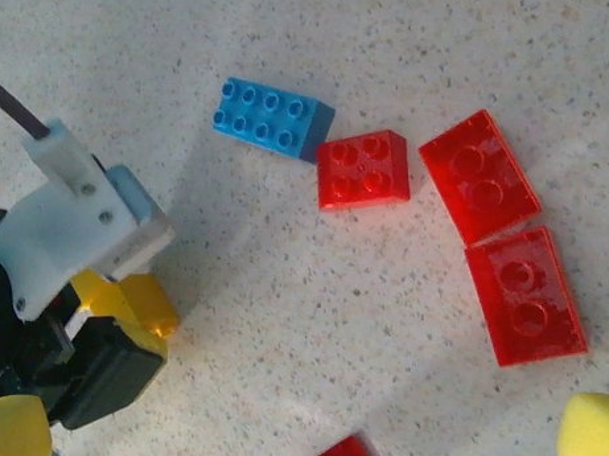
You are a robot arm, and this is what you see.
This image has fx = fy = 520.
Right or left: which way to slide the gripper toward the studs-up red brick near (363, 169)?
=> right
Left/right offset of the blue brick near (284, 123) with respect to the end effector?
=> left by 0.7 cm
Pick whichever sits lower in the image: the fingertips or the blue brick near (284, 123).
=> the fingertips
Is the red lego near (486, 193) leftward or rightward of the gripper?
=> right
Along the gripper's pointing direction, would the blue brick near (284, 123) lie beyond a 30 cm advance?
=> no
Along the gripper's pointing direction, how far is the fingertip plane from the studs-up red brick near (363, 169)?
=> around 16.0 cm
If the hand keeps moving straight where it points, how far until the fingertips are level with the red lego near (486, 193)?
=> around 12.2 cm
